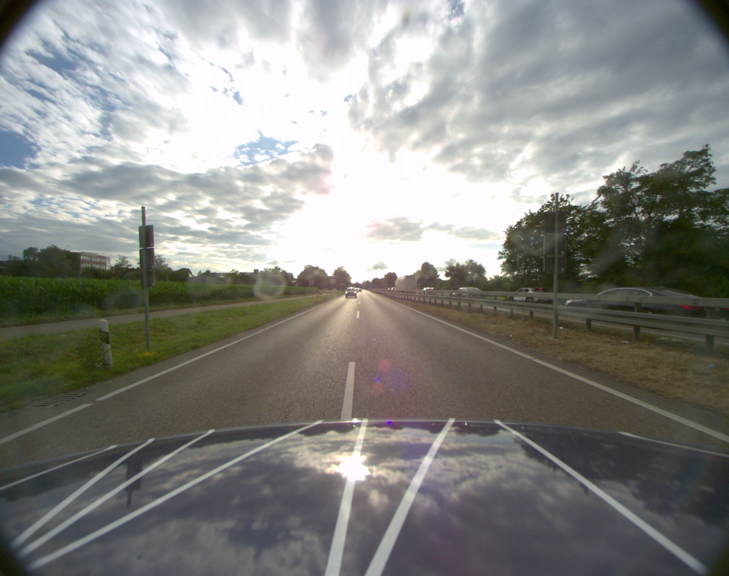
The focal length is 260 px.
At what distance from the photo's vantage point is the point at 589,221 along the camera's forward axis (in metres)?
23.5

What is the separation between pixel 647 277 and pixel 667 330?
18.1m

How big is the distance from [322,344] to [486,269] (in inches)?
1770

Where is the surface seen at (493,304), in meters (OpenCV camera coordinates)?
(6.32, 0.67, 12.69)

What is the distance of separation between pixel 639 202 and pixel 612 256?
148 inches

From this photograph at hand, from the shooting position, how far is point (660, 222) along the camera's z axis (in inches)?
639

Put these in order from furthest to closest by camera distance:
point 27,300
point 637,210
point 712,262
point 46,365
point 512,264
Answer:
point 512,264, point 637,210, point 712,262, point 27,300, point 46,365

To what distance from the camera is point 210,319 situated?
14.4 meters

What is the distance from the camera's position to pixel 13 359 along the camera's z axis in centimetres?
612

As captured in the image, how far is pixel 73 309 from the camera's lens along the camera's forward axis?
486 inches

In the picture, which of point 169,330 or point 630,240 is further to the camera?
point 630,240

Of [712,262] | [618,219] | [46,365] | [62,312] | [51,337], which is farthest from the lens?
[618,219]

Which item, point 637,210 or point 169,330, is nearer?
point 169,330

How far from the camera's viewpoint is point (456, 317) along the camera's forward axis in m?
12.1

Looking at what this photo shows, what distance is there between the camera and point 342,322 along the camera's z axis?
40.9ft

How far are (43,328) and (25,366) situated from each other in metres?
5.91

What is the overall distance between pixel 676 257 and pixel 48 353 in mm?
29746

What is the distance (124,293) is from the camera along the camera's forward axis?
49.0ft

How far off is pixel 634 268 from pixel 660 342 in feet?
57.5

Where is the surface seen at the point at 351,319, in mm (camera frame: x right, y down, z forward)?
(-761, 1501, 13443)

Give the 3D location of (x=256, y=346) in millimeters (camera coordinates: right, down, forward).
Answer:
(-3218, 1634, 7556)

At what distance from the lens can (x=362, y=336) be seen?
28.8ft

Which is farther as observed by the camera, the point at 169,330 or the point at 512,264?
the point at 512,264
